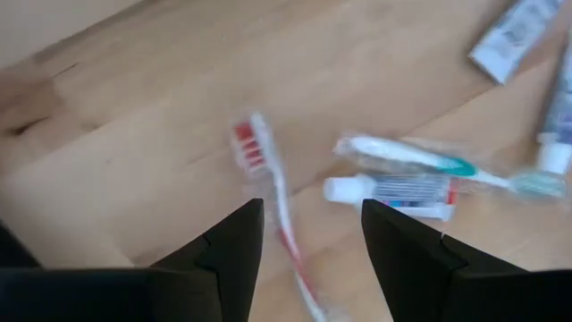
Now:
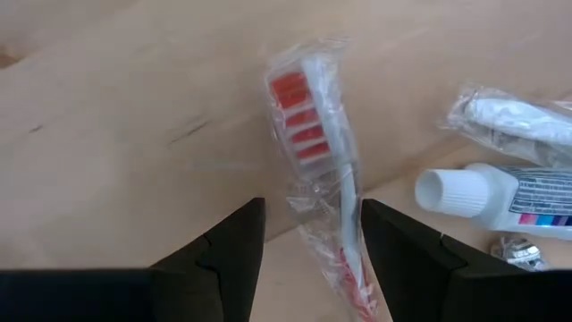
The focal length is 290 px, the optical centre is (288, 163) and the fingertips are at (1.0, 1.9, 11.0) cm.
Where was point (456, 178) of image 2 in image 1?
[342, 182]
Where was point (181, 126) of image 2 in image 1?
[188, 157]
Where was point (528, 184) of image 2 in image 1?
[383, 184]
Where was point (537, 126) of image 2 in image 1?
[390, 153]
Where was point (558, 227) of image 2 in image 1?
[405, 210]
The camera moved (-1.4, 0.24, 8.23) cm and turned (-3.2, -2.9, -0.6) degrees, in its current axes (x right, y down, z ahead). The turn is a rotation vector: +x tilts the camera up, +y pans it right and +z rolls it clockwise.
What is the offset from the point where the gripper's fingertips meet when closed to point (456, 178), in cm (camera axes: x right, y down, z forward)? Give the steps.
Match in image 1: (342, 182)
Lens distortion: small
With the camera's turn undone = (342, 182) rotated by (3.2, 2.9, 0.6) degrees = (357, 167)
Disparity in x = 357 - 456 = -99 px
Pixels from centre = 357 - 288 = 69 px
Depth = (focal length * move right - pixels from centre * move ahead) / disparity = (290 * (-1.4) - 69 * 8.23) / (-99) = (-406 - 567.87) / (-99) = -973.87 / (-99) = 9.8 cm
Right of the camera = (x - centre x) * depth / focal length = (456 - 288) * 9.8 / 290 = 5.7 cm
Down from the camera = (y - centre y) * depth / focal length = (178 - 163) * 9.8 / 290 = 0.5 cm
From the fingertips = (right, down, depth) - fingertips = (5.7, 0.5, 9.8) - (1.0, 1.9, 11.0) = (4.7, -1.4, -1.2) cm
Between the fingers? maybe
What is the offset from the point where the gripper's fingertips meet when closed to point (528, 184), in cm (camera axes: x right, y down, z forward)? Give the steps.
Match in image 1: (383, 184)
Lens distortion: small
With the camera's turn undone = (383, 184) rotated by (3.2, 2.9, 0.6) degrees = (399, 169)
Disparity in x = 399 - 528 = -129 px
Pixels from centre = 399 - 288 = 111 px
Depth = (focal length * move right - pixels from centre * move ahead) / disparity = (290 * (-1.4) - 111 * 8.23) / (-129) = (-406 - 913.53) / (-129) = -1319.53 / (-129) = 10.2 cm
Right of the camera ~ 8.6 cm
Down from the camera ~ 0.8 cm
From the fingertips = (right, down, depth) - fingertips = (8.6, 0.8, 10.2) - (1.0, 1.9, 11.0) = (7.6, -1.1, -0.8) cm
Between the fingers? no
